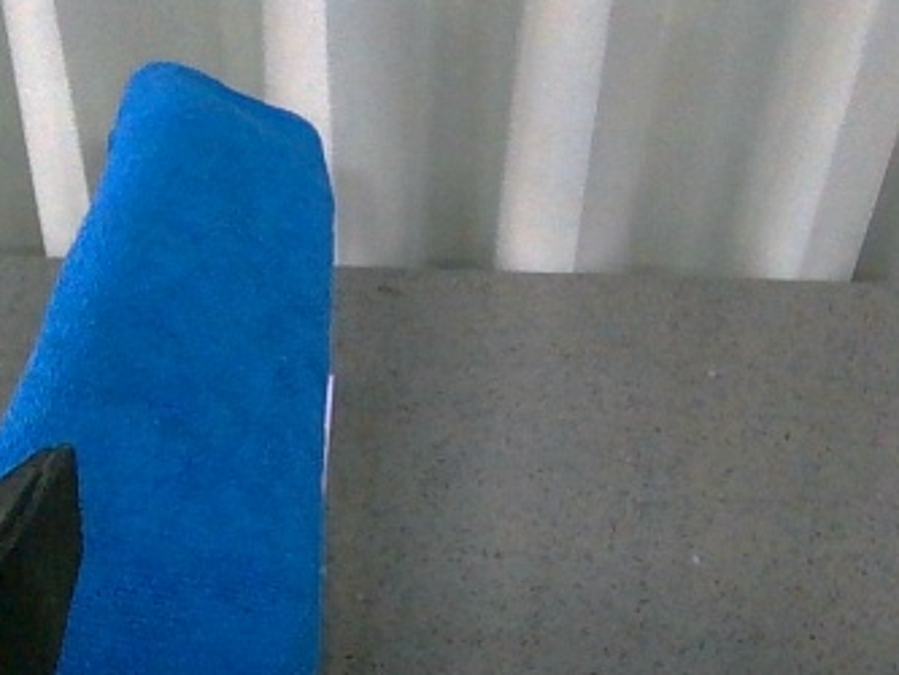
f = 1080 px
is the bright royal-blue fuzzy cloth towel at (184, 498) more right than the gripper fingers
No
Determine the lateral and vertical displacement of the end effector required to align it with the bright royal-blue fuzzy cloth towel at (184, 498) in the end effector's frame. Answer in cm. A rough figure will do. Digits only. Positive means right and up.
[-7, -14]
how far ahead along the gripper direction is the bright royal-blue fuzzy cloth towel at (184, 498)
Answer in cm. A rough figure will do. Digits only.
16
